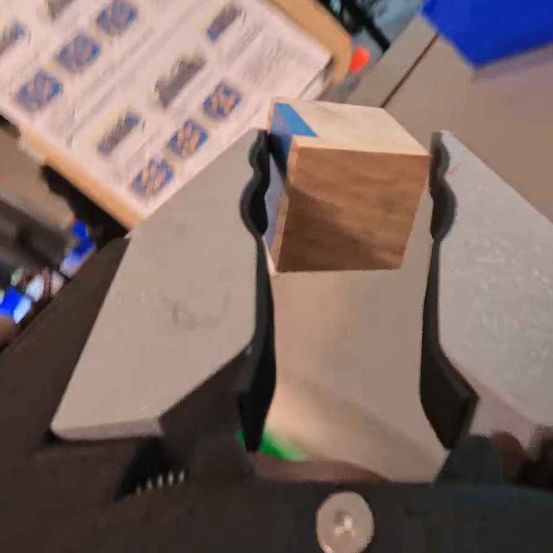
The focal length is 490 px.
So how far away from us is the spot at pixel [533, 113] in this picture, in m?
0.418
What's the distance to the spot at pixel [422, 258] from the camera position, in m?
0.423
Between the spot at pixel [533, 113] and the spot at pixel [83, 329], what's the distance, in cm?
46.1
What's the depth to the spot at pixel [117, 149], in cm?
54.6
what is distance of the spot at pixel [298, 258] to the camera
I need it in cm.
13.9
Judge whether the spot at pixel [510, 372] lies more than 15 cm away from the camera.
no
